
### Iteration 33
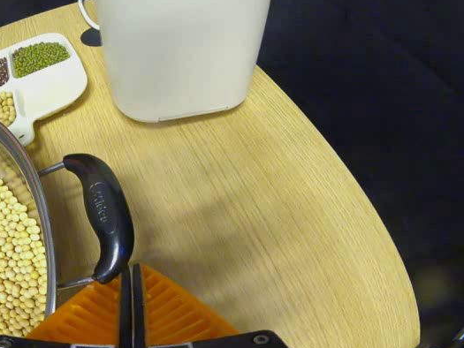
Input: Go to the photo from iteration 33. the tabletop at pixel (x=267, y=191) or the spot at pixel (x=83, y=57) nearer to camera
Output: The tabletop at pixel (x=267, y=191) is in front.

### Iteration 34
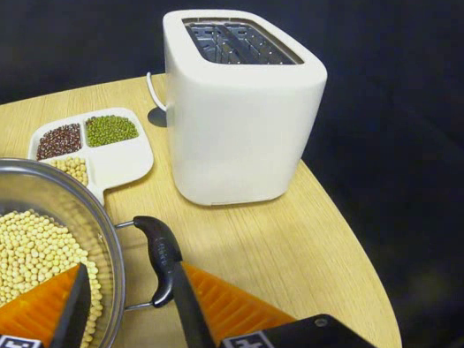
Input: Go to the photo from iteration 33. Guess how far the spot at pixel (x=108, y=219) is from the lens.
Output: Depth: 11.5 centimeters.

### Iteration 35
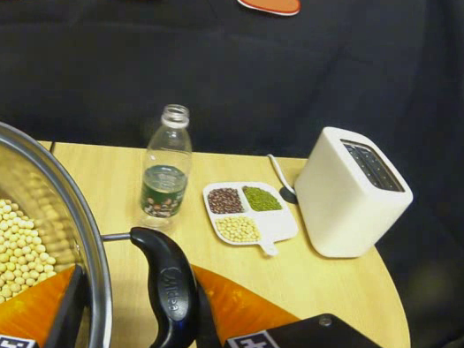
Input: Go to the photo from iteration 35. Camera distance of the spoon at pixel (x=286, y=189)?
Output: Approximately 60.4 centimeters.

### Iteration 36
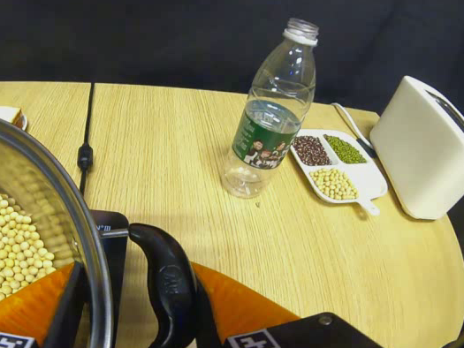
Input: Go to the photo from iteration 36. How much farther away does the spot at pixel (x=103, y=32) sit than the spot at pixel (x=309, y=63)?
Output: Looks like 17.7 centimeters.
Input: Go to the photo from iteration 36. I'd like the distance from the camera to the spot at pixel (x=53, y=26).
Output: The depth is 37.0 centimeters.

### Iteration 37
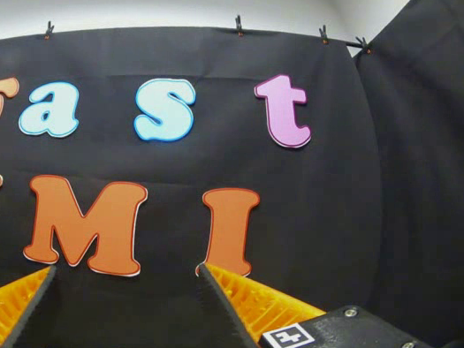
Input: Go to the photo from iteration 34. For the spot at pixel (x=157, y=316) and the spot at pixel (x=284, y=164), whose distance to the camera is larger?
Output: The spot at pixel (x=284, y=164) is more distant.
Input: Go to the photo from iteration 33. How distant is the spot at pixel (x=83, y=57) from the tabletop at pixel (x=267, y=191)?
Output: About 25.2 centimeters.
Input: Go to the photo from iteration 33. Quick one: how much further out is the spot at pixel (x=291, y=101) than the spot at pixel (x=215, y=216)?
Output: Around 6.9 centimeters deeper.
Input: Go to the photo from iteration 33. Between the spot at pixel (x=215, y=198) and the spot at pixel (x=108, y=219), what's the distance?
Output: 10.2 centimeters or so.
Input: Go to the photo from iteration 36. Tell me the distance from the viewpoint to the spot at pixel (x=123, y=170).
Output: It's roughly 31.7 centimeters from the lens.
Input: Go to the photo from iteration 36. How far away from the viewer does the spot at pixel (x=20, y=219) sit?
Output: The spot at pixel (x=20, y=219) sits about 15.8 centimeters away.
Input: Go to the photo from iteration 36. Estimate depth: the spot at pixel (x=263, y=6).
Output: It's about 46.3 centimeters away.
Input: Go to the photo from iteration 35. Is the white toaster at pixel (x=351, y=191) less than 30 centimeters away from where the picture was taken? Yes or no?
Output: No
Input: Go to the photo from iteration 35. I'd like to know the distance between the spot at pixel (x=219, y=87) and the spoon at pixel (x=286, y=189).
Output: 29.6 centimeters or so.
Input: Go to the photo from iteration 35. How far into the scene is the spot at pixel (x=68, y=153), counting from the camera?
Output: The spot at pixel (x=68, y=153) sits about 49.4 centimeters away.
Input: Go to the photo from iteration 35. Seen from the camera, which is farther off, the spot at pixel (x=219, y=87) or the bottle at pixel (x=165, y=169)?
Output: I think the spot at pixel (x=219, y=87).
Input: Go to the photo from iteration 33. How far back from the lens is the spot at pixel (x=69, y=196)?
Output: About 18.3 centimeters from the camera.
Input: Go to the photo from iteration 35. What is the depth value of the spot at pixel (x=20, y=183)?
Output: Around 15.2 centimeters.
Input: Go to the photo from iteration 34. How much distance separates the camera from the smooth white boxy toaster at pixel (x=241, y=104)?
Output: Looks like 19.8 centimeters.
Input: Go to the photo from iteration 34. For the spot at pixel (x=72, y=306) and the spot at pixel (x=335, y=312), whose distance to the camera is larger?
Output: The spot at pixel (x=335, y=312) is further.
